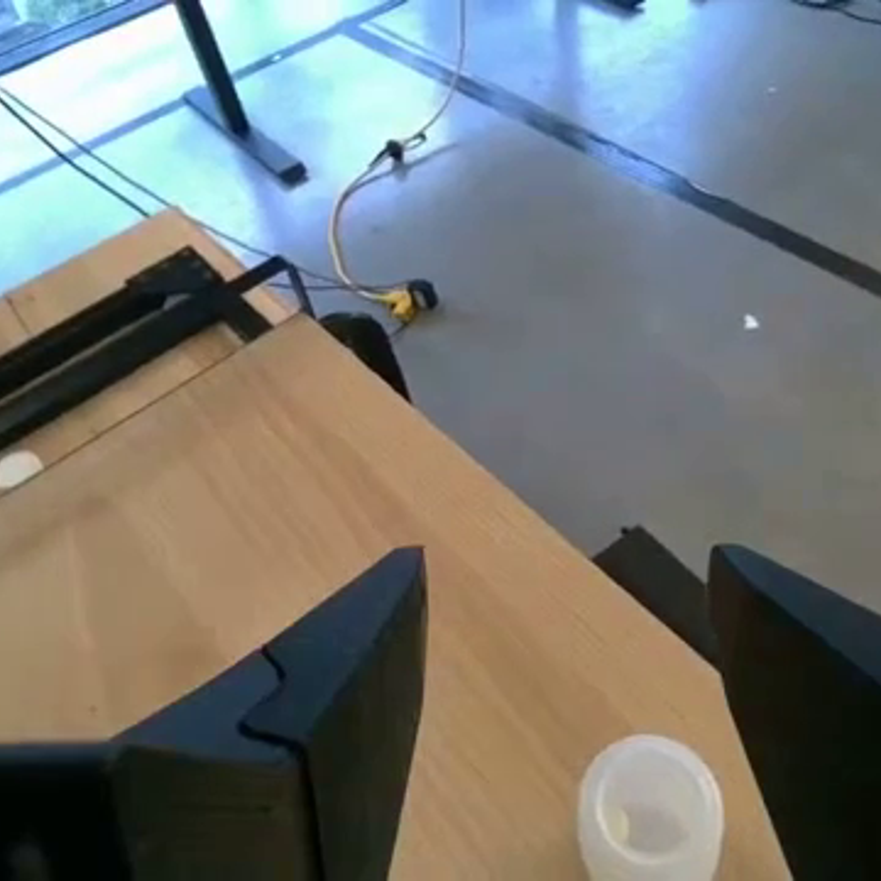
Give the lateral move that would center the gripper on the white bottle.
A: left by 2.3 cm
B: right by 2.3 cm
B
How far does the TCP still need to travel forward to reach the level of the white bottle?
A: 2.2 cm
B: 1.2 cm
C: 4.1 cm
C
